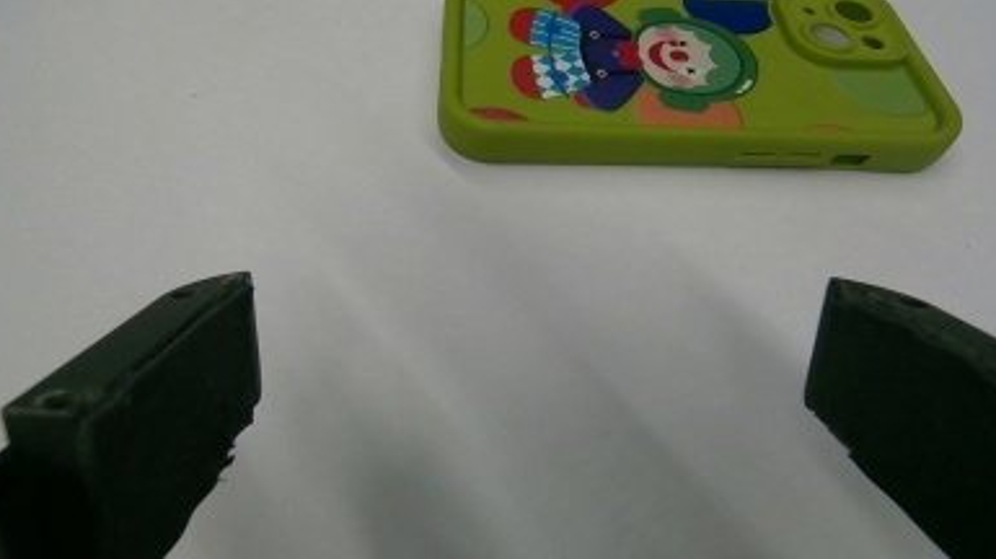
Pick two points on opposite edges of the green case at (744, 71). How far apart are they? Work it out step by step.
Physical size ≈ 15.0 cm
Edges: (443, 65), (935, 75)
Size in pixels = sqrt((935 - 443)^2 + (75 - 65)^2) = 492 px
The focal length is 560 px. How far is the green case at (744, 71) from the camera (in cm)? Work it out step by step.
Depth = focal length * physical size / size in pixels = 560 * 15.0 / 492 = 17.1 cm
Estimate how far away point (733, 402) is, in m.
0.13
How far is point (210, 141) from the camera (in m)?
0.17
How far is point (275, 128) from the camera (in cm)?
16.9
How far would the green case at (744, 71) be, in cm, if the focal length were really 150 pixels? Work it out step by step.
Depth = focal length * physical size / size in pixels = 150 * 15.0 / 492 = 4.6 cm
